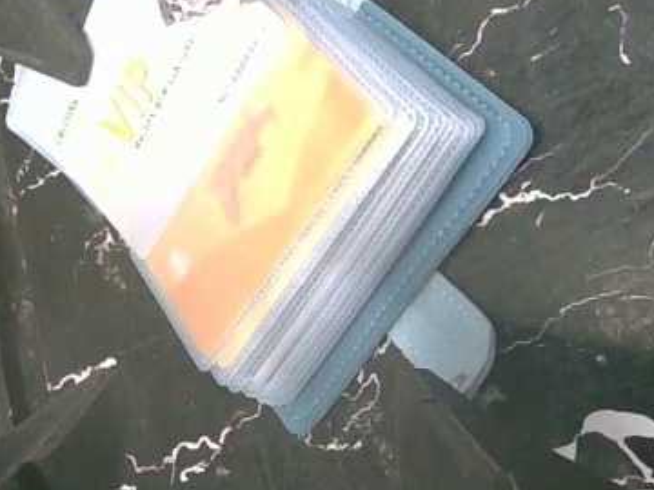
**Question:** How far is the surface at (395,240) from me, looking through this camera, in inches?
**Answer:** 7.5 in

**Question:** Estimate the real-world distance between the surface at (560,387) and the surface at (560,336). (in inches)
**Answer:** 0.4 in

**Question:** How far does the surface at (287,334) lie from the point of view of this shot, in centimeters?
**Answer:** 20.0 cm

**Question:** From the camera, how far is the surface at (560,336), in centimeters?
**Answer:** 17.7 cm

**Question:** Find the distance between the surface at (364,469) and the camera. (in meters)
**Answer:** 0.207 m

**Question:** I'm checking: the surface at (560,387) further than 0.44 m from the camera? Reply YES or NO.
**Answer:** NO

